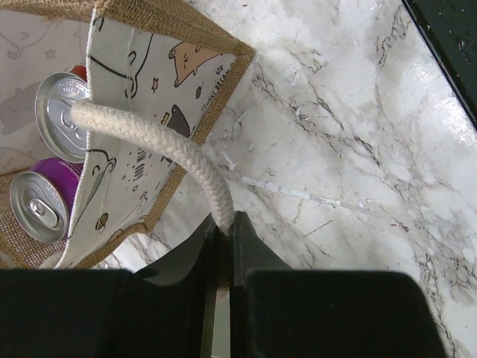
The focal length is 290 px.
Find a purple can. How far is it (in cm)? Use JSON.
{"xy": [43, 190], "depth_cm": 20.0}
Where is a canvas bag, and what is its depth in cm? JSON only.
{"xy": [161, 63], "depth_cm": 15.4}
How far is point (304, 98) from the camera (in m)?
0.24
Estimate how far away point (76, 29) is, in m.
0.24
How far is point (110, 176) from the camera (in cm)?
15.7
